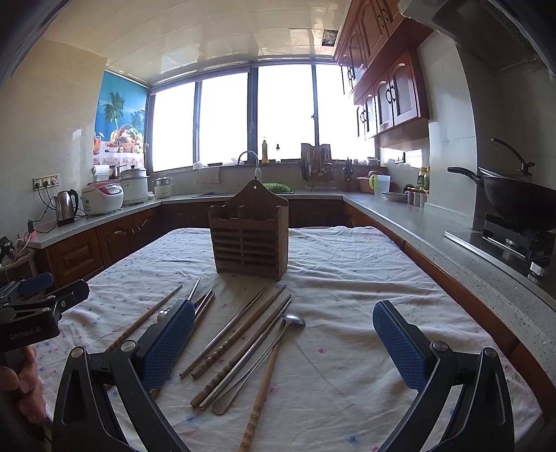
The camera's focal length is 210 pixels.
**Question:** Which is closer to where the photo was taken from, the spot at 107,204 or the spot at 180,162?
**Answer:** spot at 107,204

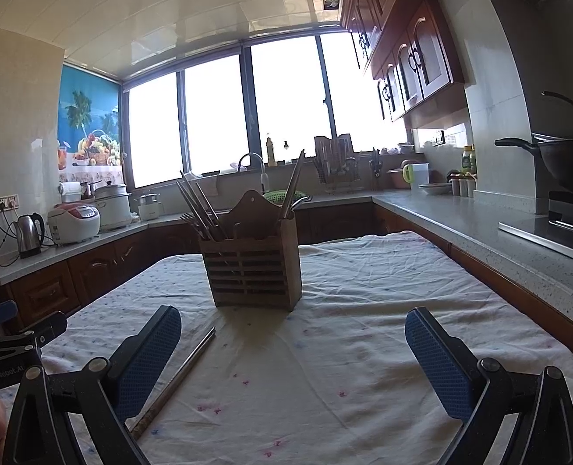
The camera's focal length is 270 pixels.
**Question:** Which is closer to where the photo was taken from, the spot at 117,105 or the spot at 136,369?
**Answer:** spot at 136,369

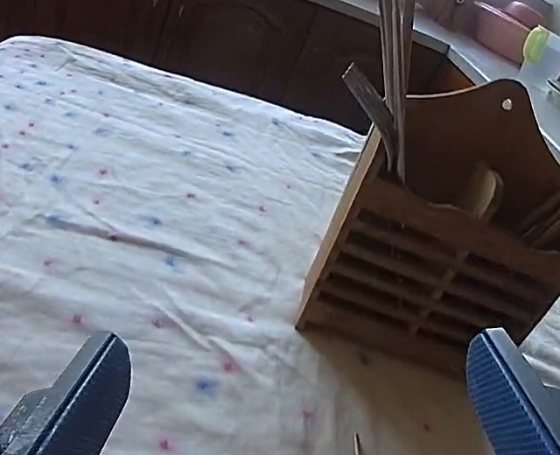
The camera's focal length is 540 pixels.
**Question:** Which is closer to where the photo was taken from, the spot at 234,391 or the spot at 131,9?
**Answer:** spot at 234,391

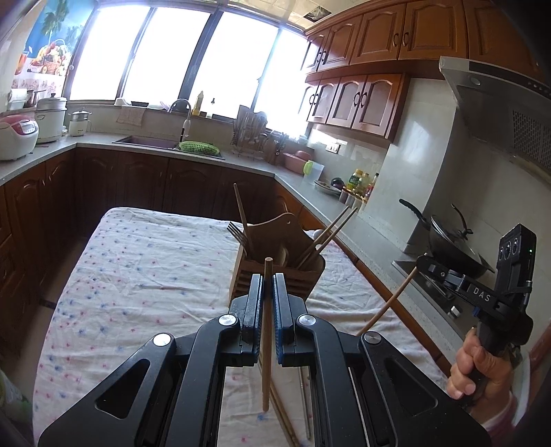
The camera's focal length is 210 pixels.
**Question:** Which is closer to where the photo was taken from, the spot at 112,264 or the spot at 339,62?
**Answer:** spot at 112,264

